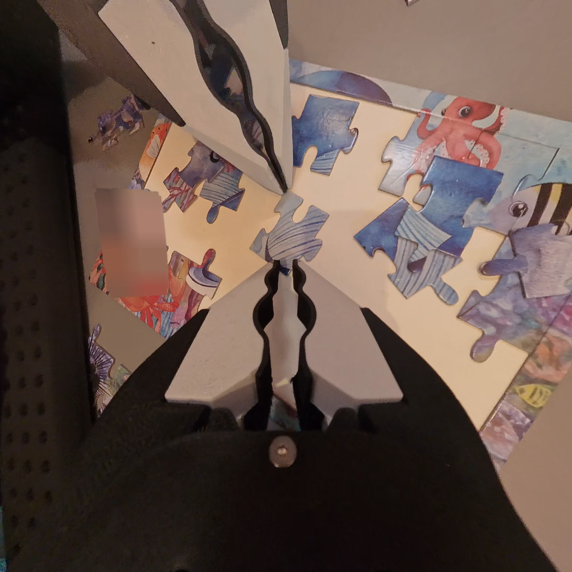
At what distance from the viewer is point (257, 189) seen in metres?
0.17

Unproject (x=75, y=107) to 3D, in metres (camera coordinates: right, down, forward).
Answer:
(-0.199, -0.169, 0.227)

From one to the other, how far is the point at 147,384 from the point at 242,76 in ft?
0.46

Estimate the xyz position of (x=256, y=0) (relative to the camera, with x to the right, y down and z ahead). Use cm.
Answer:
(-1.2, -11.6, 9.8)

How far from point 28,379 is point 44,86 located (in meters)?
0.26

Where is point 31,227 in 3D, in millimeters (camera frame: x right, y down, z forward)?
(-218, -50, 205)

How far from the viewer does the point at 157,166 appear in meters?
0.19

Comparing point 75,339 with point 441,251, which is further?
point 75,339

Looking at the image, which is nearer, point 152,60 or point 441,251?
point 152,60

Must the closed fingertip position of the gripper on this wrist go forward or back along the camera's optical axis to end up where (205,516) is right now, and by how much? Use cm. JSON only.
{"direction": "back", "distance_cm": 11.1}

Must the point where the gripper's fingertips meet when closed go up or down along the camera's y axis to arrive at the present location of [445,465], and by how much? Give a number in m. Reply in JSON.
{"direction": "down", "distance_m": 0.053}

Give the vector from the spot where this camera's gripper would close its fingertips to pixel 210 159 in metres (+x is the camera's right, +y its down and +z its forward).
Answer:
(-0.057, -0.079, 0.026)

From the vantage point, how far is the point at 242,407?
0.232 ft

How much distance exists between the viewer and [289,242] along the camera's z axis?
157mm

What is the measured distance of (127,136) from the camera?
20.5 cm

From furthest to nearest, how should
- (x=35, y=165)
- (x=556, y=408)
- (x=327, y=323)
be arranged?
(x=35, y=165)
(x=556, y=408)
(x=327, y=323)

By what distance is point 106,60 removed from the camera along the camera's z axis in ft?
0.31

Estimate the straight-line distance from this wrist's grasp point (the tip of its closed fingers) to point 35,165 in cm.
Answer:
24.3

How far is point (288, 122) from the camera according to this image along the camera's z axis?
132 mm

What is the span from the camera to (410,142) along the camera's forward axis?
13.8 cm

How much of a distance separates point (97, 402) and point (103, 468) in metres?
0.20

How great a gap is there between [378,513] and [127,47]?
0.16 m

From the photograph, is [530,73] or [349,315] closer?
[349,315]

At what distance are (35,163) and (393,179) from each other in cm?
29.3

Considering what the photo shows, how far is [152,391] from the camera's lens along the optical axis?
64 millimetres

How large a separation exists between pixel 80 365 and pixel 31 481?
3.72 inches

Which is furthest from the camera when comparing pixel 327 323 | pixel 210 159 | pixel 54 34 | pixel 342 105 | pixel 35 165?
pixel 54 34
